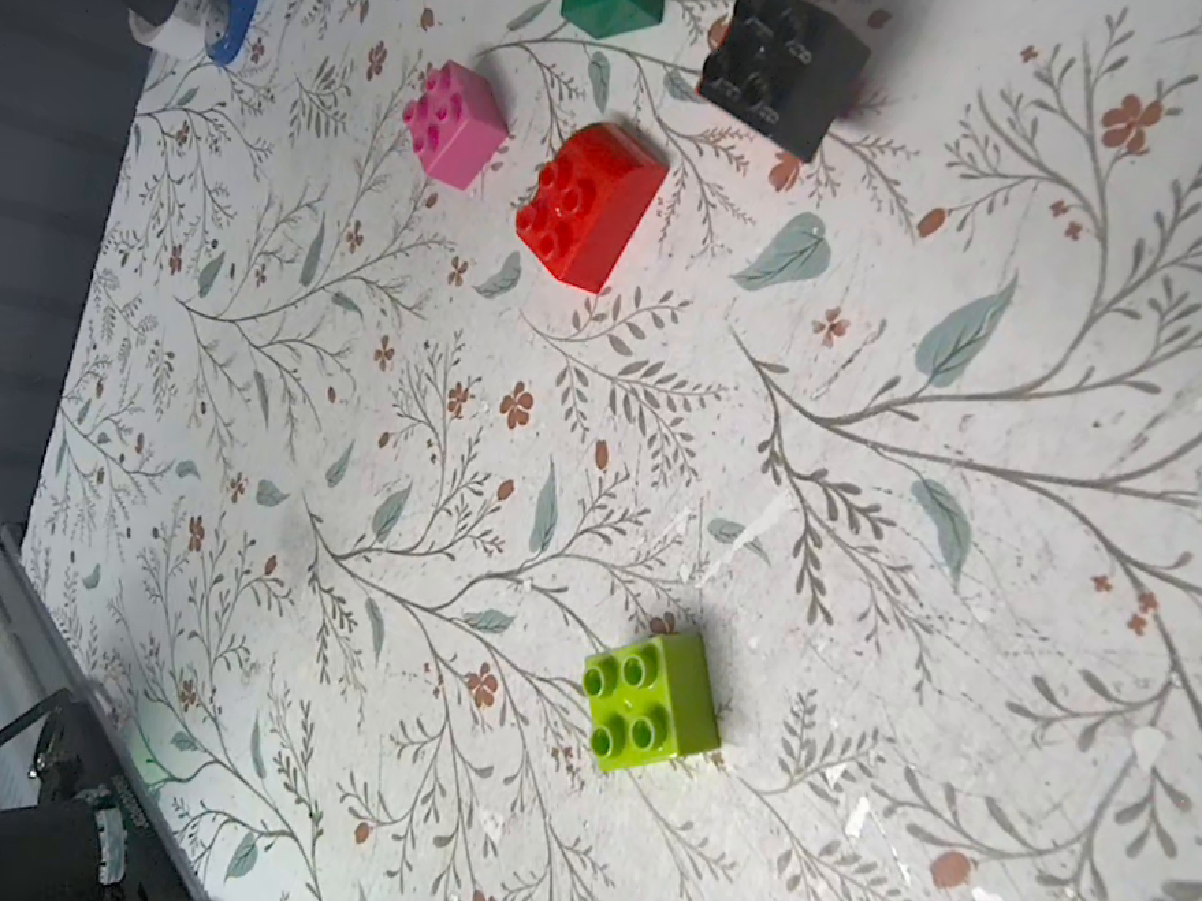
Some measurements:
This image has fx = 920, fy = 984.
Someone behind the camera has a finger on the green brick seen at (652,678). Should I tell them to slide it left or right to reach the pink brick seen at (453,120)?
left
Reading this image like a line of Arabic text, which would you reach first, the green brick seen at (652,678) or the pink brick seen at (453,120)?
the green brick
